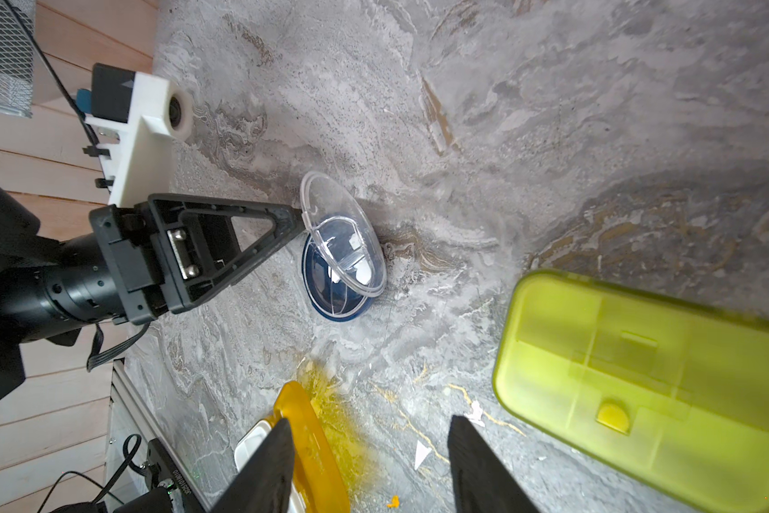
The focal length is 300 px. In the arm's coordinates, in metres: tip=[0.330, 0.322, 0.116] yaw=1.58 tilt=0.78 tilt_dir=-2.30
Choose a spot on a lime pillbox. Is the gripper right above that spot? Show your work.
Lime pillbox: pixel (659, 394)
Where the gripper would land: (477, 362)
Error right in the image ≈ 0.076 m
Error up in the image ≈ 0.006 m (as if seen from straight overhead; perspective puts the point's pixel below the landing spot)
Image right, in the arm's axes = (cos(yaw), sin(yaw)) = (cos(1.58), sin(1.58)) = (-0.009, 1.000)
Image up, in the arm's axes = (-sin(yaw), cos(yaw)) = (-1.000, -0.009)
Move = error right × image right + error up × image up = 0.076 × (-0.009, 1.000) + 0.006 × (-1.000, -0.009) = (-0.007, 0.076) m
Goal = tip + move = (0.330, 0.322) + (-0.007, 0.076) = (0.323, 0.398) m
Distance to move = √((-0.007)² + 0.076²) = 0.076 m
Lined up (within 0.02 m)? 0.076 ≥ 0.02, so no
